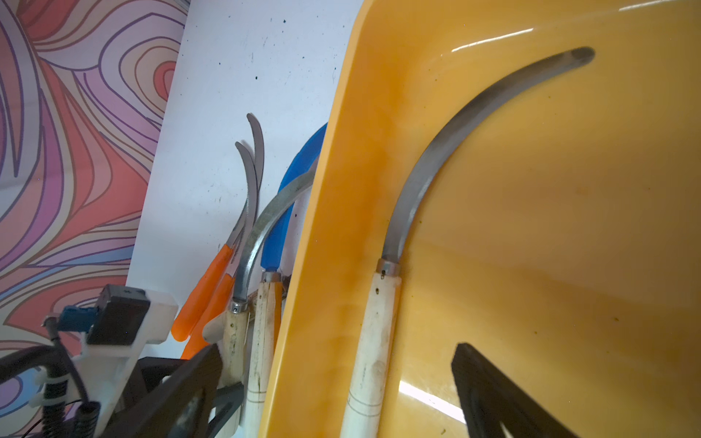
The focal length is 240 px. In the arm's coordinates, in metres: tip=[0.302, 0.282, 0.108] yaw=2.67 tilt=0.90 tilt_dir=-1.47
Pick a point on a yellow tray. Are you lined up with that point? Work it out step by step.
Yellow tray: at (569, 265)
Going straight down, the gripper lands at: (417, 327)
Error right in the image ≈ 0.085 m
Error up in the image ≈ 0.036 m
Image right, in the arm's axes = (cos(yaw), sin(yaw)) = (cos(2.67), sin(2.67)) = (-0.891, 0.454)
Image up, in the arm's axes = (-sin(yaw), cos(yaw)) = (-0.454, -0.891)
Move = error right · image right + error up · image up = 0.085 · (-0.891, 0.454) + 0.036 · (-0.454, -0.891) = (-0.092, 0.007) m
Target = tip + move = (0.302, 0.282) + (-0.092, 0.007) = (0.210, 0.289) m
Length of the move = √((-0.092)² + 0.007²) = 0.092 m
Lined up (within 0.02 m)? 0.092 ≥ 0.02, so no
